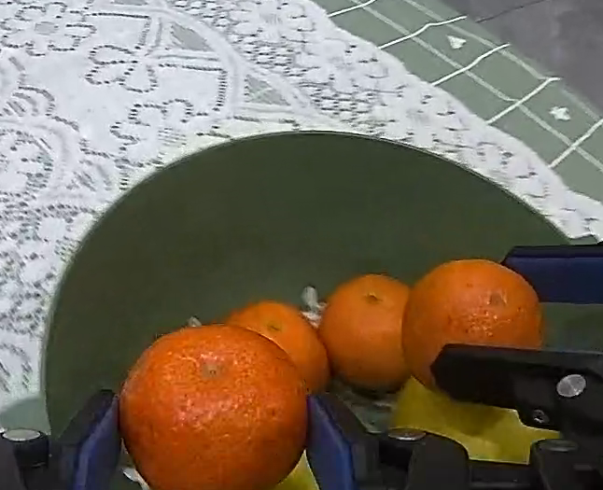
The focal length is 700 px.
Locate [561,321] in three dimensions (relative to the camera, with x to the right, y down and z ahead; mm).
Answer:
(99, 29, 250)

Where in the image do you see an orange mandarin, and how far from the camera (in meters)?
(215, 426), 0.135 meters

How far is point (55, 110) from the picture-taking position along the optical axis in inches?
14.70

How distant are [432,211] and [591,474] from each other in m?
0.19

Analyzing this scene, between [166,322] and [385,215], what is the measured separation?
9.9 centimetres

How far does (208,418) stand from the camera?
135 mm

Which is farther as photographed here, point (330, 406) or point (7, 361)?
point (7, 361)

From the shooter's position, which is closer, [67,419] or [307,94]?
[67,419]

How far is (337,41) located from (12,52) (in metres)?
0.22

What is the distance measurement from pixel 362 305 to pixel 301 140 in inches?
2.66

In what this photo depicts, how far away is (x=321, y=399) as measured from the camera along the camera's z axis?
0.15 metres

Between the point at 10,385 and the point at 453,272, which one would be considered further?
the point at 10,385

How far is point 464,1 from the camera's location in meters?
1.54

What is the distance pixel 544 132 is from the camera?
1.481 feet

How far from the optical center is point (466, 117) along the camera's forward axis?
0.44 metres

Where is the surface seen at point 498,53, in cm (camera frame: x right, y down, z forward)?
(15.4, -14.6, 51.0)

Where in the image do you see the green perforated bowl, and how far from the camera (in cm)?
(264, 197), 27.2 cm

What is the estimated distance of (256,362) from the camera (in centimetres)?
14.4

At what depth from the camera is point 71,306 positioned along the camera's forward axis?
200 mm
